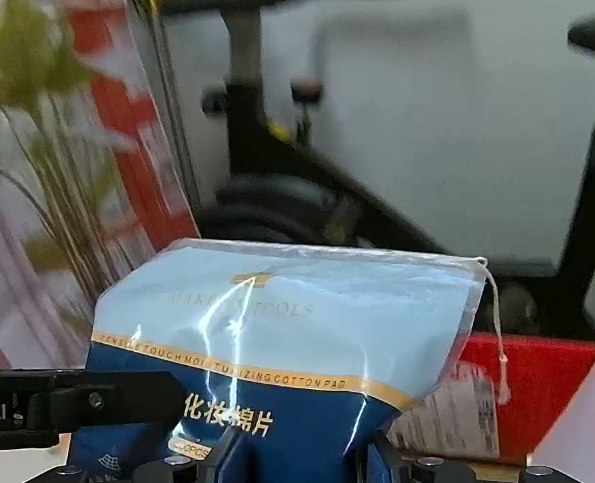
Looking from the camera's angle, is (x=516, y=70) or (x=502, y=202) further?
(x=502, y=202)

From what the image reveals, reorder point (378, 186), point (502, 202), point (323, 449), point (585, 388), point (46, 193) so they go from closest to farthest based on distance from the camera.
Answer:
point (323, 449) < point (585, 388) < point (46, 193) < point (502, 202) < point (378, 186)

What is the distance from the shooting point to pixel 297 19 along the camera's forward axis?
997 mm

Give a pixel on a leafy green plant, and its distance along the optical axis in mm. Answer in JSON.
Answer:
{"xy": [8, 56], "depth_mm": 502}

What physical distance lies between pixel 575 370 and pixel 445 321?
0.593ft

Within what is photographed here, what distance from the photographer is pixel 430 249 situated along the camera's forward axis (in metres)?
0.798

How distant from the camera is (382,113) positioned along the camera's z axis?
1013 mm

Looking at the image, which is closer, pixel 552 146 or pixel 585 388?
pixel 585 388

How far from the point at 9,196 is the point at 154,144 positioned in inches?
10.38

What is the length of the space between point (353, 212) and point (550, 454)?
0.572m

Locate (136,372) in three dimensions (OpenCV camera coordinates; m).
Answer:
(-0.055, 0.043, 0.158)

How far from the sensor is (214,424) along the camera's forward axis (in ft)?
0.498

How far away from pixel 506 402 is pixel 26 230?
54.4 cm

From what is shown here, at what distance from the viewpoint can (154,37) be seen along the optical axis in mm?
1102

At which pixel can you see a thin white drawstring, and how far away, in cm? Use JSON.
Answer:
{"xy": [499, 350], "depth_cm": 29.3}

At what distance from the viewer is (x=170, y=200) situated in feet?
2.508

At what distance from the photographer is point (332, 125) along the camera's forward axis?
107.7 cm

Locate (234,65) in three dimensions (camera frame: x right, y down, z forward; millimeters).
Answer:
(-103, -294, 787)

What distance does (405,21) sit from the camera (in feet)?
2.963
